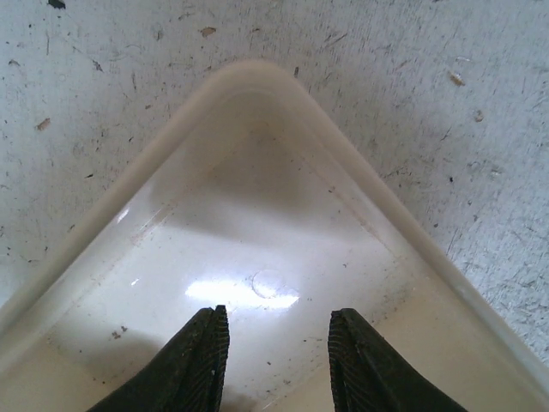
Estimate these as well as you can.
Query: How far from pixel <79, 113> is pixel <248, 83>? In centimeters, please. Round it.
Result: roughly 6 cm
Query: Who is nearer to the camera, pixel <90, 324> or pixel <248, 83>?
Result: Should be pixel <248, 83>.
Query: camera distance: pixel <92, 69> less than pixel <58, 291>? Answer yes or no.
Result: yes
